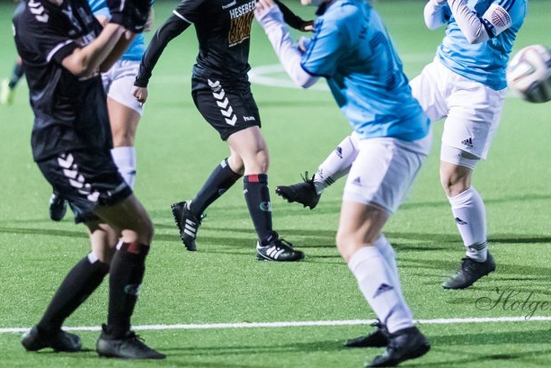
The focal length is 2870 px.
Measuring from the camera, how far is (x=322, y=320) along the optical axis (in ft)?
43.2

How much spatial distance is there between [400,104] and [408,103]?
81 millimetres

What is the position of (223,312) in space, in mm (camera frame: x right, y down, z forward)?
(-246, 606, 13530)

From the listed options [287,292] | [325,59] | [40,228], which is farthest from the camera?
[40,228]

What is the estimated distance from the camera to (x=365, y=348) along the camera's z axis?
12180 millimetres

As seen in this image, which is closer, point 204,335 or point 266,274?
point 204,335

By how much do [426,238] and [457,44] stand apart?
2.31 metres

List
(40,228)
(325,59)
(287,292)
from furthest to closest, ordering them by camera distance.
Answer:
1. (40,228)
2. (287,292)
3. (325,59)

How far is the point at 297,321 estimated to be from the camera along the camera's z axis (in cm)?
1314

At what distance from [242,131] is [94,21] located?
5212mm

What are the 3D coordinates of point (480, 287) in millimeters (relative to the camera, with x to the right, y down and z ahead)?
(1042, 525, 14595)

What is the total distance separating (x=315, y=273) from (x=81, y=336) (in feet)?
9.14

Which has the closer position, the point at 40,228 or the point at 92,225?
the point at 92,225

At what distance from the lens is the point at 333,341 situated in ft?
40.8

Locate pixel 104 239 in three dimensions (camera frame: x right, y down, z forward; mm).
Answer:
(-712, 232, 11962)

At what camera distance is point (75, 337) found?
12.2 m

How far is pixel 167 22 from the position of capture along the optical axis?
16005mm

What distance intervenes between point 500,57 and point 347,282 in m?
1.48

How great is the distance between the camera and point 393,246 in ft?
55.4

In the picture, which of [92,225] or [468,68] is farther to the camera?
[468,68]

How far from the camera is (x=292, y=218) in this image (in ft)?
61.7

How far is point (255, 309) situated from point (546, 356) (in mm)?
2105

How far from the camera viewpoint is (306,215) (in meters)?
19.0
